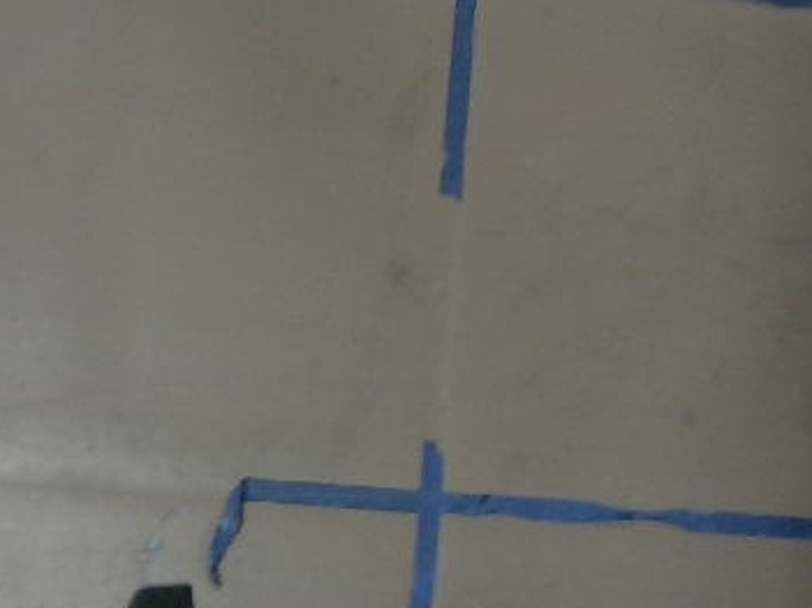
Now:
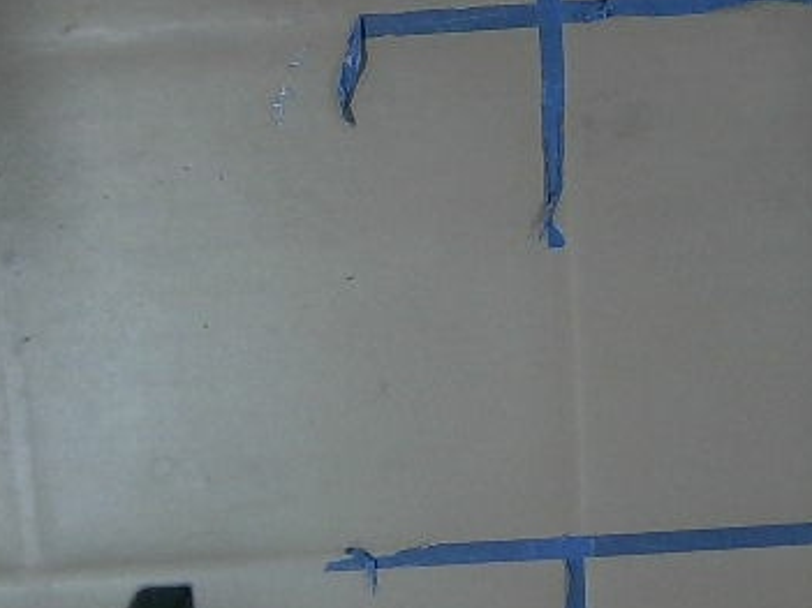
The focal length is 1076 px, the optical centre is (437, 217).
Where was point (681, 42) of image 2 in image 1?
[554, 549]
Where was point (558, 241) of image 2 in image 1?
out of view
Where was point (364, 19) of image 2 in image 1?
[246, 482]
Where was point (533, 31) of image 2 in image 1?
[412, 517]
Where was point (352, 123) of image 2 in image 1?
[219, 585]
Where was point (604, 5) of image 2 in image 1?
[485, 502]
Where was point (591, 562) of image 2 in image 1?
out of view
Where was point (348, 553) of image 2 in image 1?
out of view
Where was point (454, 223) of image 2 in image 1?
out of view
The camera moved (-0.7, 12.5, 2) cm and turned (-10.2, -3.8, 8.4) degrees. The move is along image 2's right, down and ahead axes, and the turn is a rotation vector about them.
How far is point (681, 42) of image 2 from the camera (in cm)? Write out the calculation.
Same point in image 1: (554, 549)
Lens distortion: small
Corrected for the turn = (554, 549) rotated by (10.2, 3.8, -8.4) degrees = (654, 326)
Parallax in y = 326 - 42 = 284 px
Pixels from centre = 326 - 217 = 109 px
Depth = (focal length * move down - pixels from centre * move ahead) / parallax = (1076 * 12.5 - 109 * 2) / 284 = (13450 - 218) / 284 = 13232 / 284 = 46.6 cm
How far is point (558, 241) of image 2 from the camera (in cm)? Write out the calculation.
Same point in image 1: out of view, so can't triangulate
Depth ~ 47.6 cm
